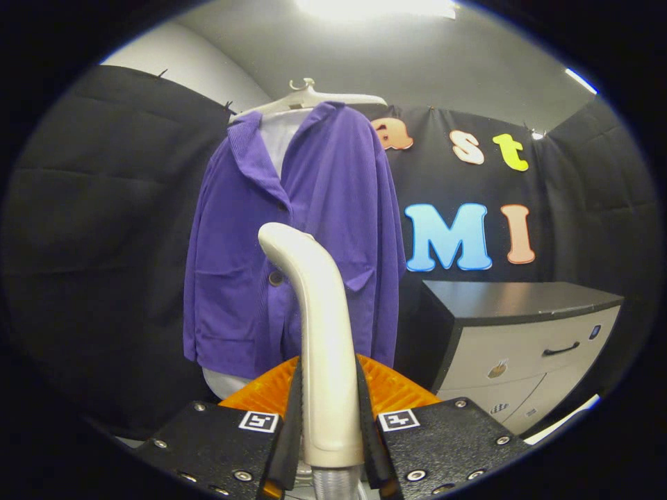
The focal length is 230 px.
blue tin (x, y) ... Not in frame.
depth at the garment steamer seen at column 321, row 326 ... 11.8 cm.
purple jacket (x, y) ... column 332, row 205
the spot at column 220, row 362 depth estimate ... 35.3 cm.
